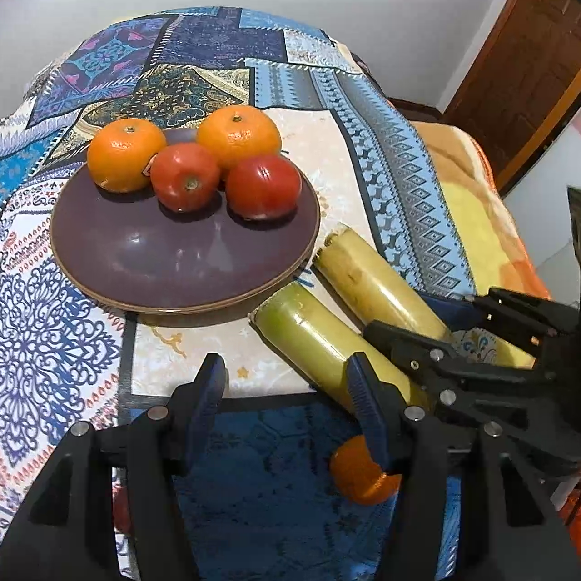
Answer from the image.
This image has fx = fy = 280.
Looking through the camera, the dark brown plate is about 6 inches away.
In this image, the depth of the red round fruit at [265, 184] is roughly 6 inches.
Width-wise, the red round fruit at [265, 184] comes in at 2 inches.
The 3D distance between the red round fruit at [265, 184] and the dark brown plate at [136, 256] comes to 4 inches.
